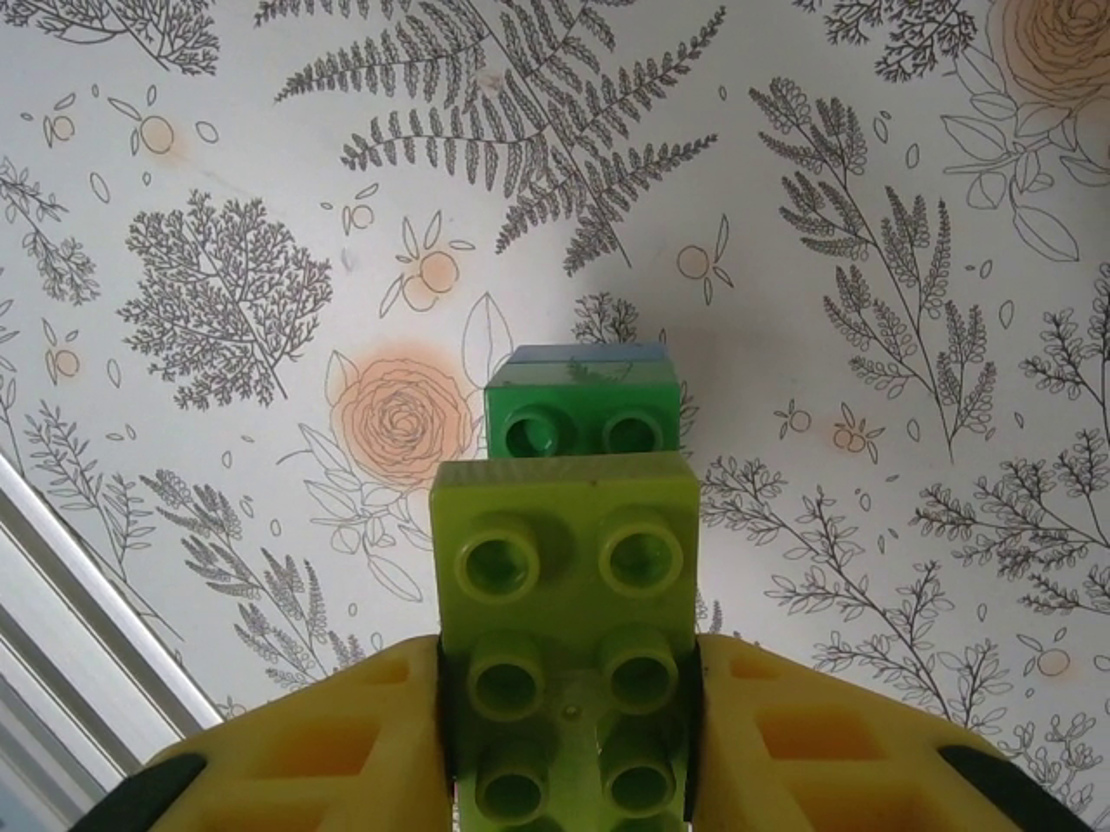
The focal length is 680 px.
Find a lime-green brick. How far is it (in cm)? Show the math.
Location: (564, 553)
Edge pixels: (443, 642), (694, 642)
Apparent size = 694 - 443 = 251 px
Actual size ≈ 3.0 cm
Distance = focal length × actual size / apparent size = 680 × 3.0 / 251 = 8.1 cm
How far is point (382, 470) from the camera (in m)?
0.197
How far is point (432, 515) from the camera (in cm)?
7.8
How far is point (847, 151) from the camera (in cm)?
16.5
